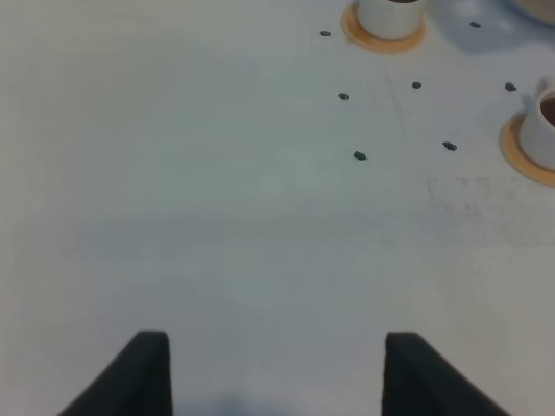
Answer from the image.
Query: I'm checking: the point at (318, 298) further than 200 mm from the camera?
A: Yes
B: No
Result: A
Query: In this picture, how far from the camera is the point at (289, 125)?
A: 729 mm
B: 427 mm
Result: B
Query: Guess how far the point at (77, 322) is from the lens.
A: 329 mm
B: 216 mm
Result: A
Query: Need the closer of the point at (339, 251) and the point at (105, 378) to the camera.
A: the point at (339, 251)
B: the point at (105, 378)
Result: B
